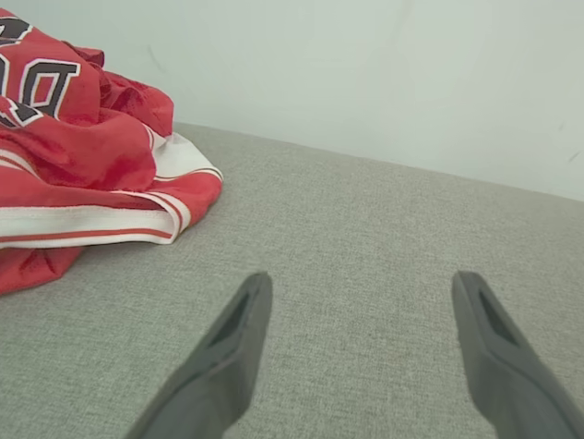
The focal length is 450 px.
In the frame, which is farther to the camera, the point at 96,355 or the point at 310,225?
the point at 310,225

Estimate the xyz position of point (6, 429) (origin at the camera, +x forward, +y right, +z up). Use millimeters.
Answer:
(196, -122, -90)

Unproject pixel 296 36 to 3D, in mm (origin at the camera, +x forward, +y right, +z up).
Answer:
(606, 9, 232)

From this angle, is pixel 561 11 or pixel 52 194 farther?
pixel 561 11

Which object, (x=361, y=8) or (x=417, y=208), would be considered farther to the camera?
(x=361, y=8)

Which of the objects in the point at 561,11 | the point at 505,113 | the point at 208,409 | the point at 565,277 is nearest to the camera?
the point at 208,409

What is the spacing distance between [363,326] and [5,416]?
0.564 feet

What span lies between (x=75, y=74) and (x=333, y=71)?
1.208 ft

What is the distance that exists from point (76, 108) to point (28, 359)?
0.541ft

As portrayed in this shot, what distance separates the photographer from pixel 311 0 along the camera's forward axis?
1.917ft

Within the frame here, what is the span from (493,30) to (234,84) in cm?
34.2

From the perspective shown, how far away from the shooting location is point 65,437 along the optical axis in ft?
0.633

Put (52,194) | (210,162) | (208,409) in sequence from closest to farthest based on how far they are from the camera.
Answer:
(208,409) < (52,194) < (210,162)

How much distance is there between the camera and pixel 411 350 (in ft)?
0.757

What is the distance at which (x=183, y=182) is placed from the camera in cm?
34.8

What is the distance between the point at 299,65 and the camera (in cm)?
62.0

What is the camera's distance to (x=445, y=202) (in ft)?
1.267

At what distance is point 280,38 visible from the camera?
612 millimetres

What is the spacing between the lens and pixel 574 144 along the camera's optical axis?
1.897ft

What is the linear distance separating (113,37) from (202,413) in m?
0.685

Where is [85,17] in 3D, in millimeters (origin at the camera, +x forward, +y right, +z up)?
(659, -269, 264)

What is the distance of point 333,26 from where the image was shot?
590mm

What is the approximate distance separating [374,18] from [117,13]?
0.335 m
